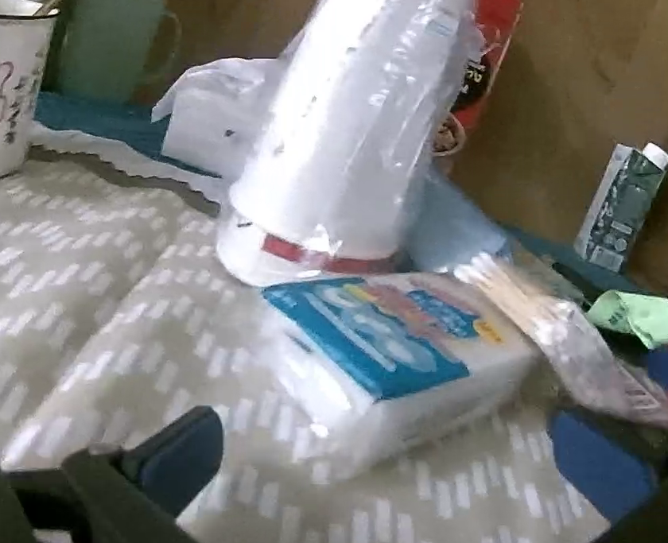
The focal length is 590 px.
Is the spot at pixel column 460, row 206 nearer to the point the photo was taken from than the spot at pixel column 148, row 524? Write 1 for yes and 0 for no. 0
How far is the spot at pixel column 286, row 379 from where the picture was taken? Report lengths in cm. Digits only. 20.2
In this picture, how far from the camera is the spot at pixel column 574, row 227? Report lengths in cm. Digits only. 58.5
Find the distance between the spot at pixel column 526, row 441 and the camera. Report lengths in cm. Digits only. 21.5
